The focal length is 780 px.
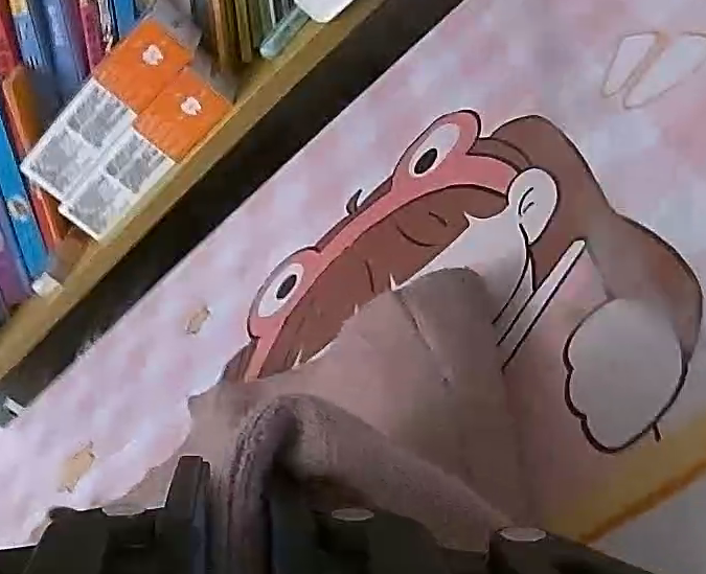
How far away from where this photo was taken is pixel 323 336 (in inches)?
12.03

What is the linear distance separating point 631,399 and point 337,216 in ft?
0.70

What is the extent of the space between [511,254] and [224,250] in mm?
245

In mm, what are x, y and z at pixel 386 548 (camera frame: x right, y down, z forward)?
(4, 30, 86)

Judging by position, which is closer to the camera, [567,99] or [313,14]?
[567,99]

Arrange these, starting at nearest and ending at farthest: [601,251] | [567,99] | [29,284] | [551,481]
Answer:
[551,481], [601,251], [567,99], [29,284]

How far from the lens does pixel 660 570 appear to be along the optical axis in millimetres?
142

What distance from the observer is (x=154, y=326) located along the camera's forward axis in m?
0.47

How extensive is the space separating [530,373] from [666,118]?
9.2 centimetres

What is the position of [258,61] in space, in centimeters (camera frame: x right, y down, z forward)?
(-6.0, -15.1, 50.4)

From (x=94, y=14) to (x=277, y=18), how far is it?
12.6 cm

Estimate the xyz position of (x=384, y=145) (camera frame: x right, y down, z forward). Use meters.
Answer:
(0.016, -0.068, 0.375)

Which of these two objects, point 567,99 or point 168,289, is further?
point 168,289

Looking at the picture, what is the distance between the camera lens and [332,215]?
1.211 feet

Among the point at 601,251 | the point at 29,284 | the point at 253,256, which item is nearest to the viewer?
the point at 601,251

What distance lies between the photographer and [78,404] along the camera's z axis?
483 millimetres

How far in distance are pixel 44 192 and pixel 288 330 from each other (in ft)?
1.05

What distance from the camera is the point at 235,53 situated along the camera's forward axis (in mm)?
507

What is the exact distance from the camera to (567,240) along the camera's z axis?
0.23 m

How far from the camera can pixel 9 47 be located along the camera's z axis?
1.654 feet

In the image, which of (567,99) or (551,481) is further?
(567,99)

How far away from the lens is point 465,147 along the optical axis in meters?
0.31

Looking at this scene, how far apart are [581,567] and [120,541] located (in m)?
0.05
